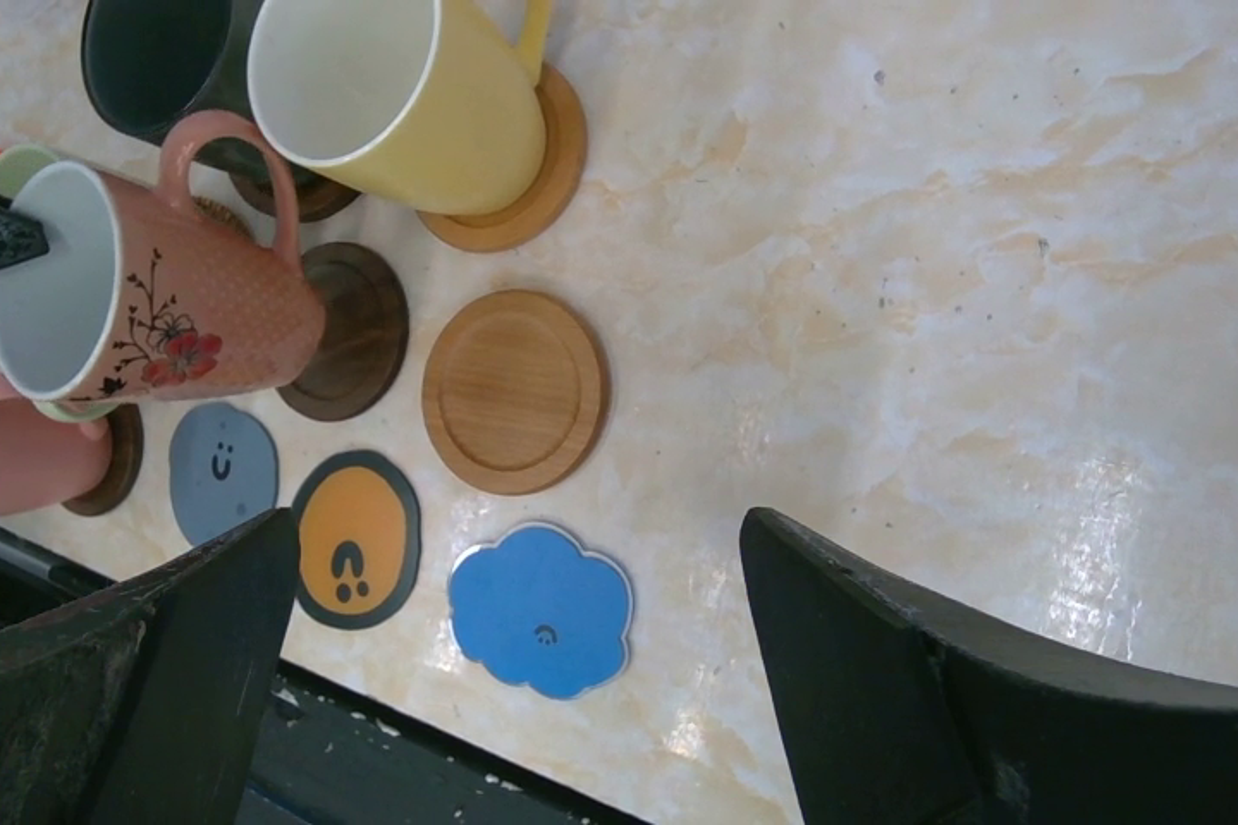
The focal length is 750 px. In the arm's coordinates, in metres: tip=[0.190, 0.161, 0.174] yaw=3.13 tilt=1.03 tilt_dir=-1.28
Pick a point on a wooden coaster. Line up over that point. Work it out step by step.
Wooden coaster: at (514, 382)
Spot straight below the gripper: (705, 502)
Gap right in the image ≈ -0.082 m
Gap up in the image ≈ 0.051 m
Image right, in the arm's axes = (cos(yaw), sin(yaw)) = (cos(3.13), sin(3.13)) = (-1.000, 0.012)
Image up, in the arm's axes = (-sin(yaw), cos(yaw)) = (-0.012, -1.000)
Move = gap right × image right + gap up × image up = -0.082 × (-1.000, 0.012) + 0.051 × (-0.012, -1.000) = (0.081, -0.052) m
Target = tip + move = (0.190, 0.161) + (0.081, -0.052) = (0.271, 0.109) m
Distance to move = √(0.081² + (-0.052)²) = 0.096 m
Lined up already (within 0.02 m)? 0.096 ≥ 0.02, so no
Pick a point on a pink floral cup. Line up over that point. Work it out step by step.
Pink floral cup: at (160, 310)
Spot straight below the gripper: (705, 502)
Gap right in the image ≈ -0.149 m
Gap up in the image ≈ 0.063 m
Image right, in the arm's axes = (cos(yaw), sin(yaw)) = (cos(3.13), sin(3.13)) = (-1.000, 0.012)
Image up, in the arm's axes = (-sin(yaw), cos(yaw)) = (-0.012, -1.000)
Move = gap right × image right + gap up × image up = -0.149 × (-1.000, 0.012) + 0.063 × (-0.012, -1.000) = (0.148, -0.065) m
Target = tip + move = (0.190, 0.161) + (0.148, -0.065) = (0.338, 0.096) m
Distance to move = √(0.148² + (-0.065)²) = 0.162 m
Lined up already (within 0.02 m)? 0.162 ≥ 0.02, so no
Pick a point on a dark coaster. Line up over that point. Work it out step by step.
Dark coaster: at (348, 377)
Spot straight below the gripper: (705, 502)
Gap right in the image ≈ -0.173 m
Gap up in the image ≈ 0.058 m
Image right, in the arm's axes = (cos(yaw), sin(yaw)) = (cos(3.13), sin(3.13)) = (-1.000, 0.012)
Image up, in the arm's axes = (-sin(yaw), cos(yaw)) = (-0.012, -1.000)
Move = gap right × image right + gap up × image up = -0.173 × (-1.000, 0.012) + 0.058 × (-0.012, -1.000) = (0.172, -0.060) m
Target = tip + move = (0.190, 0.161) + (0.172, -0.060) = (0.362, 0.101) m
Distance to move = √(0.172² + (-0.060)²) = 0.182 m
Lined up already (within 0.02 m)? 0.182 ≥ 0.02, so no
